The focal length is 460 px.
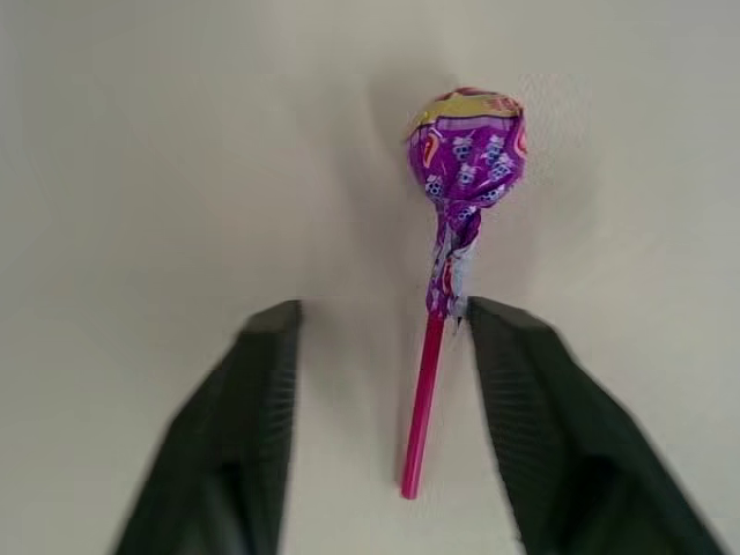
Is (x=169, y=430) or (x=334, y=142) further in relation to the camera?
(x=334, y=142)

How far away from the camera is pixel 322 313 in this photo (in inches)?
4.20

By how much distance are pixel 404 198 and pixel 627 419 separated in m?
0.06

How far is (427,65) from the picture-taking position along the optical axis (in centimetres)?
9.9

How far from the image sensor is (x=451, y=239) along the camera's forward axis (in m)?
0.09

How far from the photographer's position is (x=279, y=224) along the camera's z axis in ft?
0.33

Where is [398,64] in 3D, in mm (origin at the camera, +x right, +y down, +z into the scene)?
(7, -46, 99)

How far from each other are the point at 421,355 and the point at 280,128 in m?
0.06

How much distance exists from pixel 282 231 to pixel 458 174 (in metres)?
0.04

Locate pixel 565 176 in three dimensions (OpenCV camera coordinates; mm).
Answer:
(45, -22, 101)

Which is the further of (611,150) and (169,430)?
(611,150)

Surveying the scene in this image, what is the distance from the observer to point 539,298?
10.3 cm

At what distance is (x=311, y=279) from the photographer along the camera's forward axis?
0.11 m

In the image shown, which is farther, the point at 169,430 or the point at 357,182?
the point at 357,182

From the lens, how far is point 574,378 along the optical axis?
71mm

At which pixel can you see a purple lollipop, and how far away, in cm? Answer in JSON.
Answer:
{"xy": [467, 143], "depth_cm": 8.2}

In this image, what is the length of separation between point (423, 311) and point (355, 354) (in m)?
0.02

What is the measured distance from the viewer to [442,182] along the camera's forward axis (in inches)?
3.35
